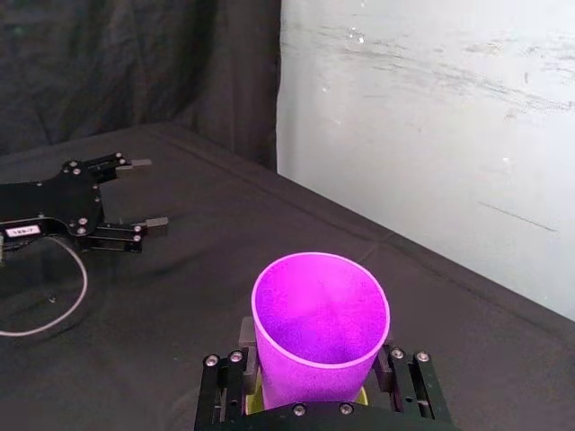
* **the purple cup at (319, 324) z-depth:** 0.18 meters
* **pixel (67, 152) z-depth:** 0.64 meters
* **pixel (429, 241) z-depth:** 0.74 meters
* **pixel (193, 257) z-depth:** 0.41 meters
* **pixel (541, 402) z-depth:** 0.28 meters
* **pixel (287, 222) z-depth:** 0.48 meters
